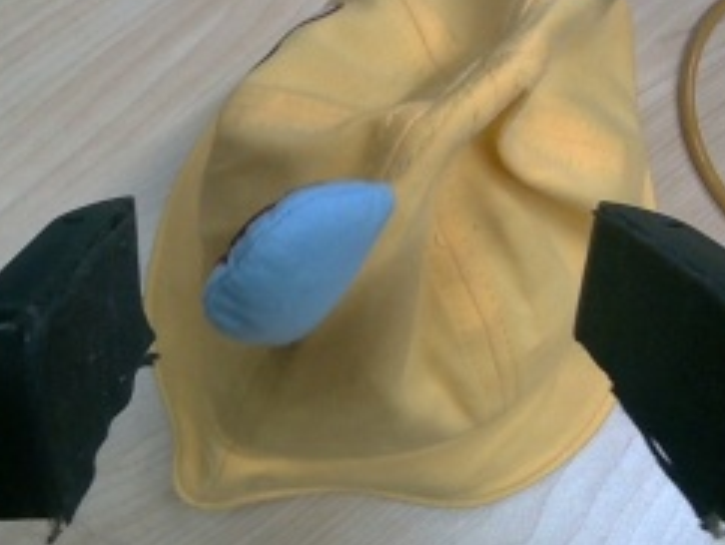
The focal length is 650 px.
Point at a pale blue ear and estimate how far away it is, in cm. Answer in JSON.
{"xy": [283, 276], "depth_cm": 11.7}
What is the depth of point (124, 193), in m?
0.272
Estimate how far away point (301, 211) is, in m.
0.116
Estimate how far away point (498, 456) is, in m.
0.216
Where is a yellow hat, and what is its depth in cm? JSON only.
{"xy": [411, 157], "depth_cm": 13.6}
